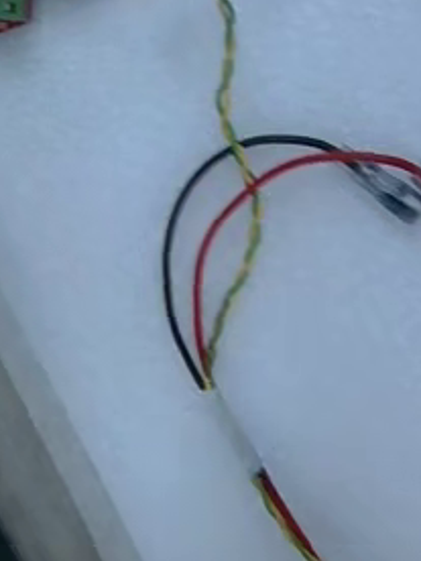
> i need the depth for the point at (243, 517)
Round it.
Estimated at 8 in.
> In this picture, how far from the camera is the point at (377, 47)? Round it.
7 in or so.
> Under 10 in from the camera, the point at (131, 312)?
Yes.
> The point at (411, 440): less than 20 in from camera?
Yes.
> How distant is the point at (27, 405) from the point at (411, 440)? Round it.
About 4 in apart.
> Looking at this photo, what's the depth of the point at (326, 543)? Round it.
Looks like 8 in.
